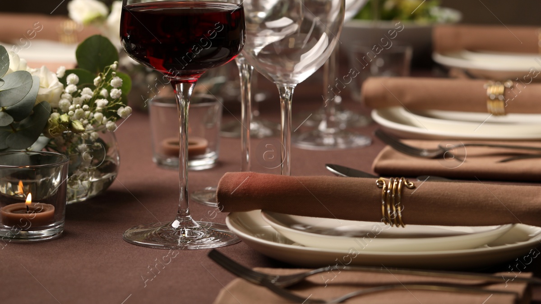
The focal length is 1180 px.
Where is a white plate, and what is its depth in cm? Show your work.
Location: (364, 256)
Edge pixels: (229, 228), (538, 245)
Apparent size = sqrt((538 - 229)^2 + (245 - 228)^2) = 309 px
Physical size ≈ 19.6 cm
Depth = focal length * physical size / apparent size = 1180 * 19.6 / 309 = 74.8 cm
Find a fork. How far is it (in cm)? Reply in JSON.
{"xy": [303, 275], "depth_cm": 72.1}
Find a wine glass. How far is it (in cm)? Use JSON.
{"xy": [181, 25], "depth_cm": 81.2}
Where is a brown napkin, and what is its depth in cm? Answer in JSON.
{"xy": [413, 201], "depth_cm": 79.4}
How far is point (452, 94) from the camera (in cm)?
115.6
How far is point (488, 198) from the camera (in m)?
0.789
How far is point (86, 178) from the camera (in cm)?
90.7
